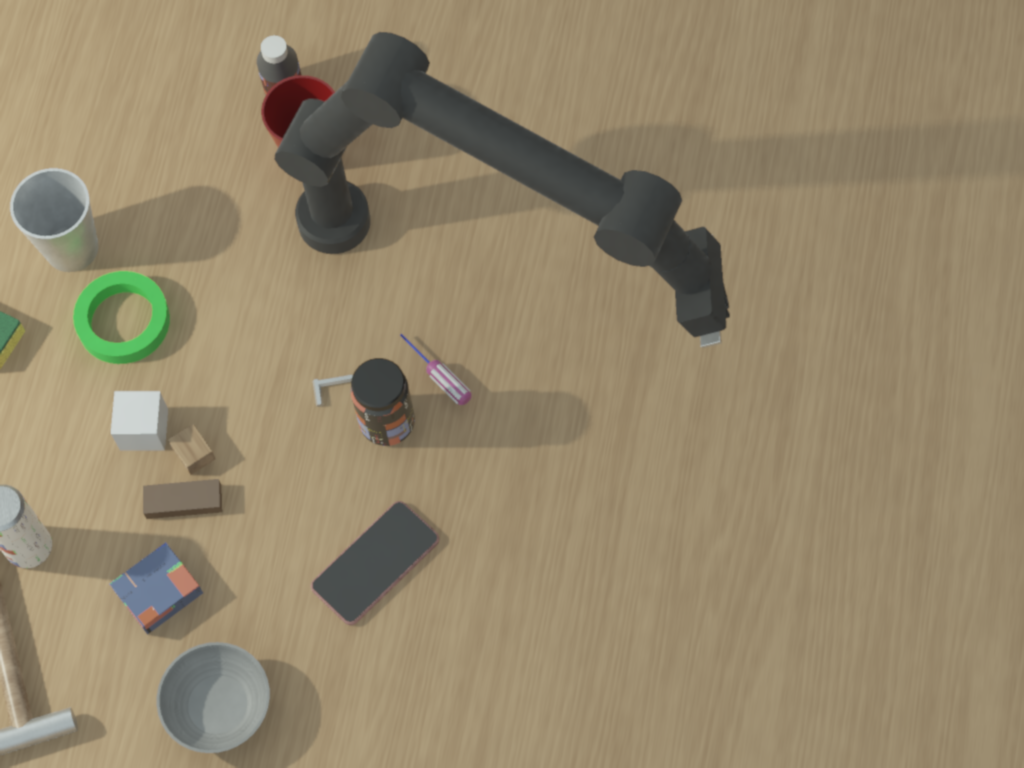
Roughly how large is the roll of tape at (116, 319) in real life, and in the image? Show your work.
Actual size: about 10.7 cm
Edge pixels: (81, 340), (162, 294)
Size in pixels = sqrt((162 - 81)^2 + (340 - 294)^2) = 93 px
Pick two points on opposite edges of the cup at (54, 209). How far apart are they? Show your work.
Actual size: about 12.3 cm
Edge pixels: (27, 178), (95, 256)
Size in pixels = sqrt((95 - 27)^2 + (256 - 178)^2) = 103 px
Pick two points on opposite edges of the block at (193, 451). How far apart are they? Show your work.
Actual size: about 4.7 cm
Edge pixels: (180, 432), (203, 466)
Size in pixels = sqrt((203 - 180)^2 + (466 - 432)^2) = 41 px
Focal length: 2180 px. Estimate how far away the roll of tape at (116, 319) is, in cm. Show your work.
Distance = focal length * actual size / size in pixels = 2180 * 10.7 / 93 = 250.8 cm
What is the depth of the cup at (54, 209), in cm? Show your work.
Distance = focal length * actual size / size in pixels = 2180 * 12.3 / 103 = 260.3 cm
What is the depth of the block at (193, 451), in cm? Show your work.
Distance = focal length * actual size / size in pixels = 2180 * 4.7 / 41 = 249.9 cm
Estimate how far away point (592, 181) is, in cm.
215.2
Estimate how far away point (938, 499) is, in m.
2.424
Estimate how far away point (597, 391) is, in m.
2.491
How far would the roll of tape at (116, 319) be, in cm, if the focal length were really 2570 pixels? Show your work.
Distance = focal length * actual size / size in pixels = 2570 * 10.7 / 93 = 295.7 cm
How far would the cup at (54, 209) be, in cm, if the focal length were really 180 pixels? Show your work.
Distance = focal length * actual size / size in pixels = 180 * 12.3 / 103 = 21.5 cm
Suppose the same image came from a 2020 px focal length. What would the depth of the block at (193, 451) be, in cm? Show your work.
Distance = focal length * actual size / size in pixels = 2020 * 4.7 / 41 = 231.6 cm
